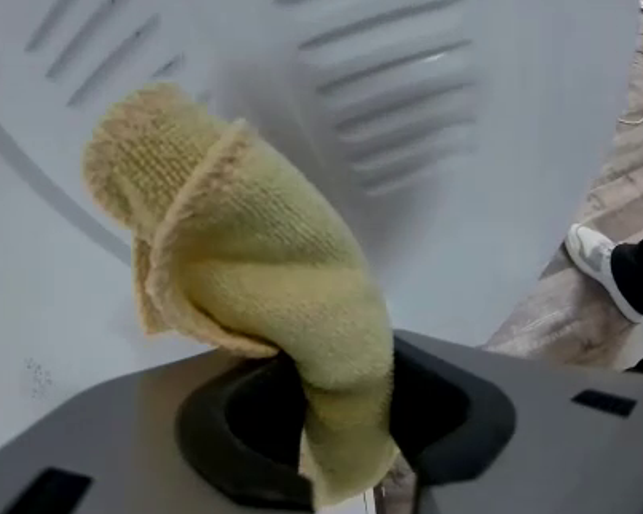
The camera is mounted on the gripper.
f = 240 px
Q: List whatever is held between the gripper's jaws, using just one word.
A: Cloth
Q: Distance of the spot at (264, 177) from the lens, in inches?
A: 2 inches
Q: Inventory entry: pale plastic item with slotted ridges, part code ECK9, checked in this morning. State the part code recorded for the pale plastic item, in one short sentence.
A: The part code is ECK9.
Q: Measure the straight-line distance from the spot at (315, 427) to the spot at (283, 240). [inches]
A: 3 inches
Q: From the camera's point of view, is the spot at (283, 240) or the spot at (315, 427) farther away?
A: The spot at (315, 427)
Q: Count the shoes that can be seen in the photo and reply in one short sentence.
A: One shoe can be seen.
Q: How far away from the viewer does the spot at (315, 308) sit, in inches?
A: 3 inches
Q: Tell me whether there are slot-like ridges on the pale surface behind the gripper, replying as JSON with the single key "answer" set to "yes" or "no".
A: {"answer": "yes"}
